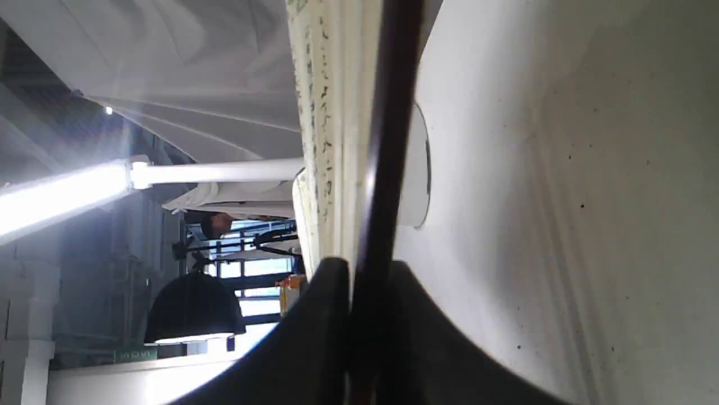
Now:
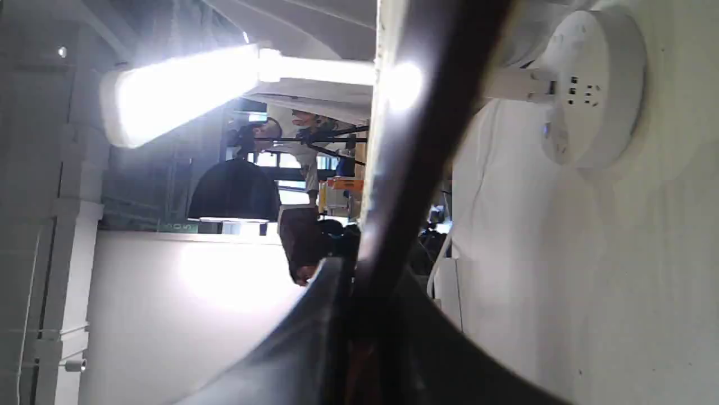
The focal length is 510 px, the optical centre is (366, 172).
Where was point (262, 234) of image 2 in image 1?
[230, 349]
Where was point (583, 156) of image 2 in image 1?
[401, 215]
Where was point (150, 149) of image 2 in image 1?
[103, 275]
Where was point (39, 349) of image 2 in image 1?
out of view
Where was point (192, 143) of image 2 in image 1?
[148, 264]
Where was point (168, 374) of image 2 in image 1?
out of view
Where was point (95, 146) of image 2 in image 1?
[44, 281]
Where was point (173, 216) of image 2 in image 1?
[133, 344]
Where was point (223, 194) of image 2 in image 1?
[180, 312]
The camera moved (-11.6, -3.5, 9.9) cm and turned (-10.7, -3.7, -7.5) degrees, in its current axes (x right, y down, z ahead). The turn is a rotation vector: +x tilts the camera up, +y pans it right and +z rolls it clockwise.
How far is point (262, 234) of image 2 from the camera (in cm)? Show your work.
In image 1: (230, 349)
Lens distortion: small
Corrected for the turn = (230, 349) rotated by (10.7, 3.7, 7.5) degrees = (255, 230)
Parallax in x = 255 - 262 = -7 px, too small to triangulate
Depth by eye: about 467.8 cm
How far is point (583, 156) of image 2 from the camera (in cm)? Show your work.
In image 1: (401, 215)
Lens distortion: small
Corrected for the turn = (401, 215) rotated by (10.7, 3.7, 7.5) degrees = (435, 126)
Parallax in x = 435 - 583 = -148 px
Pixels from centre = 435 - 366 = 69 px
Depth = (focal length * move right - pixels from centre * move ahead) / parallax = (510 * (-11.6) - 69 * 9.9) / (-148) = (-5916 - 683.1) / (-148) = -6599.1 / (-148) = 44.6 cm
